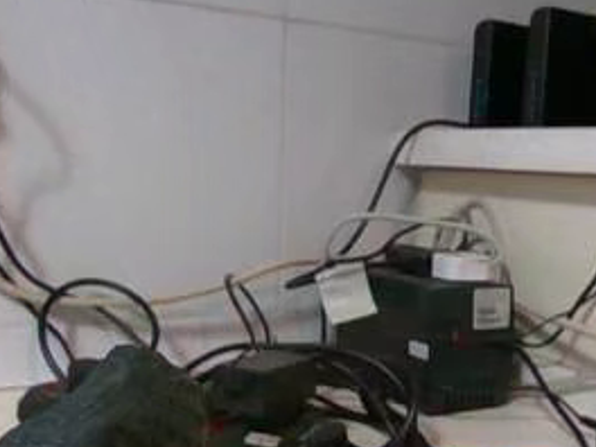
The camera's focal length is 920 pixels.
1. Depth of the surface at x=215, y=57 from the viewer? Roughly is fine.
The estimated depth of the surface at x=215, y=57 from the camera is 87 cm.
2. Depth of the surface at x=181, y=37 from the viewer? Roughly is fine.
The estimated depth of the surface at x=181, y=37 from the camera is 86 cm.
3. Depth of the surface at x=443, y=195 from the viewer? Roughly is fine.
The estimated depth of the surface at x=443, y=195 from the camera is 94 cm.
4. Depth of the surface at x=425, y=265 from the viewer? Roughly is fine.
The estimated depth of the surface at x=425, y=265 from the camera is 79 cm.
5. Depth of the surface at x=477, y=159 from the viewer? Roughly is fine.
The estimated depth of the surface at x=477, y=159 from the camera is 85 cm.
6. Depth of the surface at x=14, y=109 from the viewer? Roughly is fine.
The estimated depth of the surface at x=14, y=109 from the camera is 80 cm.
